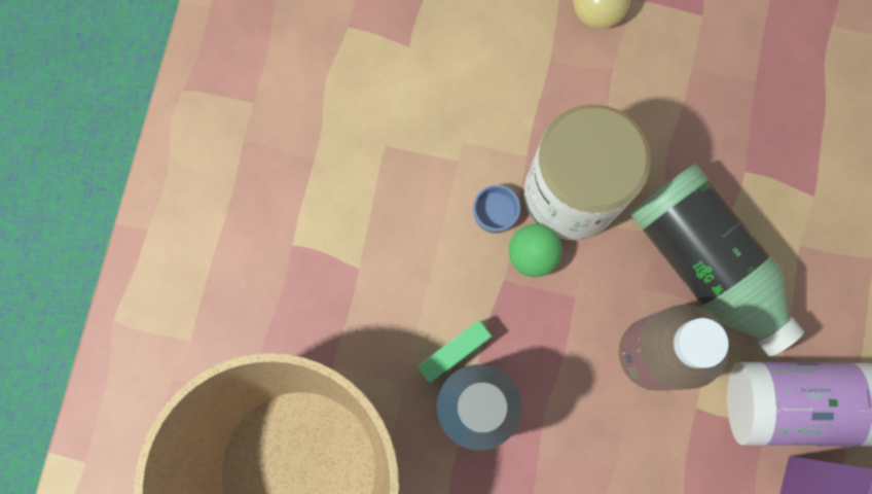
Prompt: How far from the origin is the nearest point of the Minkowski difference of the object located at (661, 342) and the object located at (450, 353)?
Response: approximately 3.8 in

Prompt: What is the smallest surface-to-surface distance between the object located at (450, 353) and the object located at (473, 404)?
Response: approximately 0.2 in

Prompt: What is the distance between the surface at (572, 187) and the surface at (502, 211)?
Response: approximately 4.5 in

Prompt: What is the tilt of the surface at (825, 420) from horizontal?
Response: approximately 23°

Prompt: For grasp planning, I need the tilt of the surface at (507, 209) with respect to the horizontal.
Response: approximately 1°

